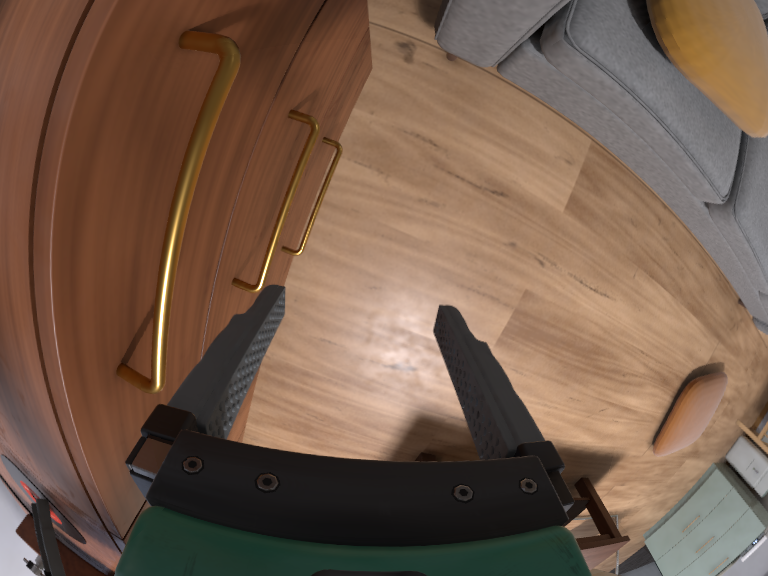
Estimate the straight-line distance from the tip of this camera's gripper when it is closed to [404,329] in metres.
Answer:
0.72

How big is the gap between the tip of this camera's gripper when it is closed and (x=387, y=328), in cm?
71.6

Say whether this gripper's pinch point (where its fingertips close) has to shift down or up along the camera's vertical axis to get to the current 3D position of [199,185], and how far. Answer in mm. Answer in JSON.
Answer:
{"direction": "up", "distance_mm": 83}

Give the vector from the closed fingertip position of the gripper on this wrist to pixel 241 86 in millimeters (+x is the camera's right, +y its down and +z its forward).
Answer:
(-87, -152, 9)

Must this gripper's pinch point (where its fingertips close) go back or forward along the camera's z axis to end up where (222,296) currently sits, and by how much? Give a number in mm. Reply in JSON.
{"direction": "forward", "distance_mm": 159}

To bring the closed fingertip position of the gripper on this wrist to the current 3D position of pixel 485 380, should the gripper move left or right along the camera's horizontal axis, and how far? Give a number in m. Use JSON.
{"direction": "right", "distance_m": 0.048}

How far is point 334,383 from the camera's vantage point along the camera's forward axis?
933mm

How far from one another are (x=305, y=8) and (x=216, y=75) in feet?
0.52

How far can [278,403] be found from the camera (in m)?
0.96

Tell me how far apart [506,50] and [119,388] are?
68.0 centimetres

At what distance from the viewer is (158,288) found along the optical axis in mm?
134

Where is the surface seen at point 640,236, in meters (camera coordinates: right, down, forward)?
(0.835, -0.168, 0.792)

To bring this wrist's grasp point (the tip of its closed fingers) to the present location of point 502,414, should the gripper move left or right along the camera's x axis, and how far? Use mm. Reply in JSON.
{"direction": "right", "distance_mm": 49}

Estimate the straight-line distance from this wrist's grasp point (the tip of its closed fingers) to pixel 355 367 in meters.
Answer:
0.78

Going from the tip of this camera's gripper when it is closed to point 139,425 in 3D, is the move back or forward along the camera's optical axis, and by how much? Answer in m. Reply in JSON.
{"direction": "forward", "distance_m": 0.027}

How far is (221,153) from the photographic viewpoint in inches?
7.84

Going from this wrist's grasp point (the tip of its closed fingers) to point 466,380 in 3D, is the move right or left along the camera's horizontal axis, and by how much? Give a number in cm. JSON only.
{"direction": "right", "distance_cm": 4.4}

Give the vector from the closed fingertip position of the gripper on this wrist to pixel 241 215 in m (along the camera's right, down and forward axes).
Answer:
(-0.131, -0.084, 0.126)

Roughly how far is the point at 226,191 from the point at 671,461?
8.203 ft

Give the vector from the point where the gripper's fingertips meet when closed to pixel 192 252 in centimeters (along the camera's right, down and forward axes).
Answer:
(-13.9, -4.0, 5.2)
